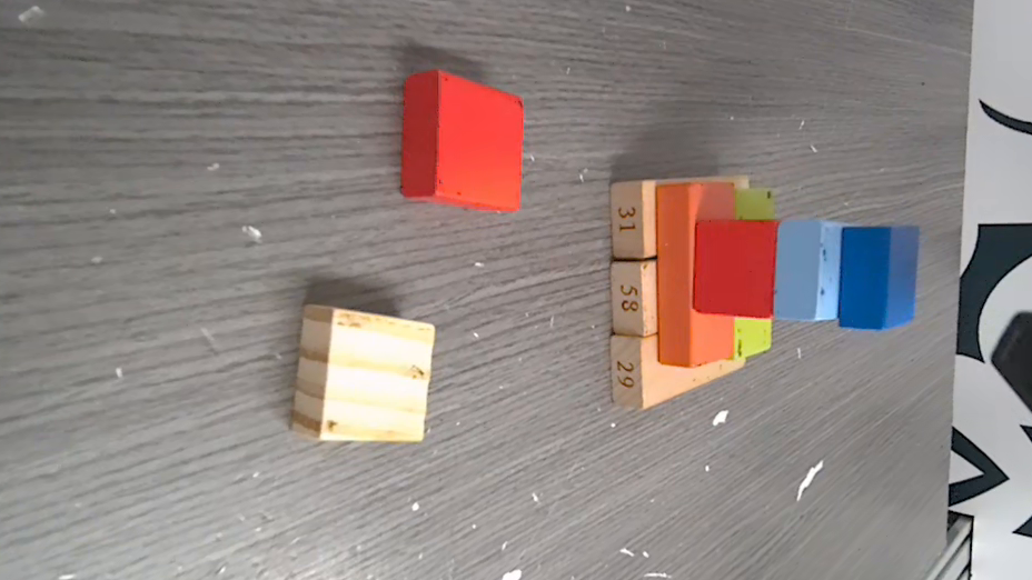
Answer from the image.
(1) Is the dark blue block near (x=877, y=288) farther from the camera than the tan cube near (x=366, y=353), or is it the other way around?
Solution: dark blue block
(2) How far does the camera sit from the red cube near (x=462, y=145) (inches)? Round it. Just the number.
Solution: 8
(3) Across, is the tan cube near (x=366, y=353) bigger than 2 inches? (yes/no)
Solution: no
